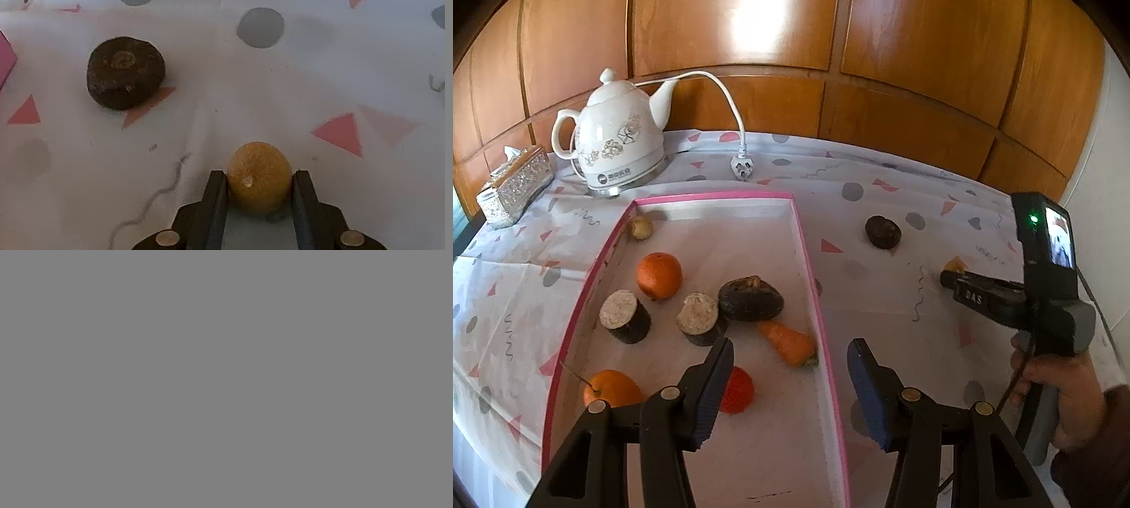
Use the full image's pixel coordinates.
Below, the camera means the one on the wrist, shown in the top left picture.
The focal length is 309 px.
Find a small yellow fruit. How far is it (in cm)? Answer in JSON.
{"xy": [259, 185], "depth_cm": 10.8}
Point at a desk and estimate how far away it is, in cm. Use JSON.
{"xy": [365, 59], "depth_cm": 17.1}
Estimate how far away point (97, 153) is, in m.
0.136
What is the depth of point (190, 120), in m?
0.149
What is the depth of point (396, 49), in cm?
17.5
